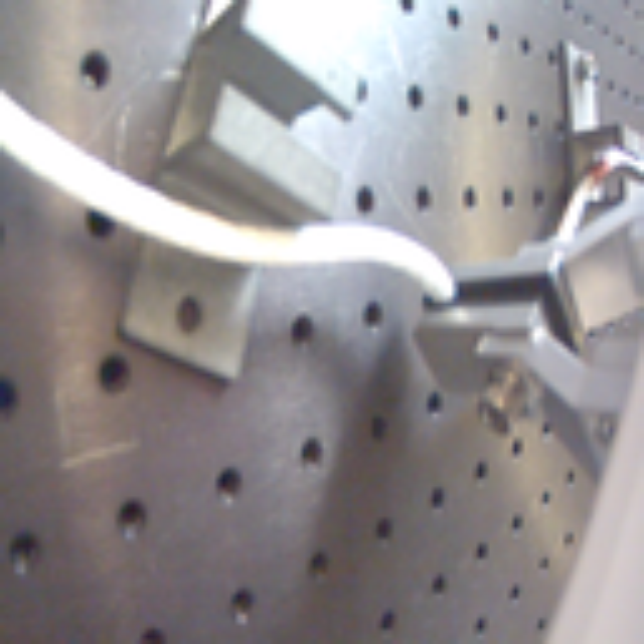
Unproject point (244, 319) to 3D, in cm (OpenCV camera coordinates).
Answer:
(-1.9, -0.1, 11.8)

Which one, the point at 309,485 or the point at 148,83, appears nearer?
the point at 148,83

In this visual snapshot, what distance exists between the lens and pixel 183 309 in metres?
0.111

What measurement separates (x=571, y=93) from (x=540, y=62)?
0.065 feet

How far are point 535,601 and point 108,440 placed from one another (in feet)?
0.620

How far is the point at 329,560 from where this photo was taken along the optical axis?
139 millimetres

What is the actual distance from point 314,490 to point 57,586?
0.218 feet

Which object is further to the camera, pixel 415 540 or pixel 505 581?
pixel 505 581

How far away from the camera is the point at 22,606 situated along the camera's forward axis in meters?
0.091

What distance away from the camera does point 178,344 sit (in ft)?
0.356

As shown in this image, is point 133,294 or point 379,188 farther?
point 379,188

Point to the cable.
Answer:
(329, 244)

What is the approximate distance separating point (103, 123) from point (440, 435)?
0.120 meters

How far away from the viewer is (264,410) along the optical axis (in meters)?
0.126

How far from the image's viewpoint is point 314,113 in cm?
13.2

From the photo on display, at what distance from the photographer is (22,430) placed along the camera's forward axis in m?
0.091

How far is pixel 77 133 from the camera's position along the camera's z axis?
97 mm

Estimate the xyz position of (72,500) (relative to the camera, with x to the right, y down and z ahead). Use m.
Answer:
(-0.052, 0.027, 0.098)

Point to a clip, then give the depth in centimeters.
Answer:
(238, 153), 9.2 centimeters
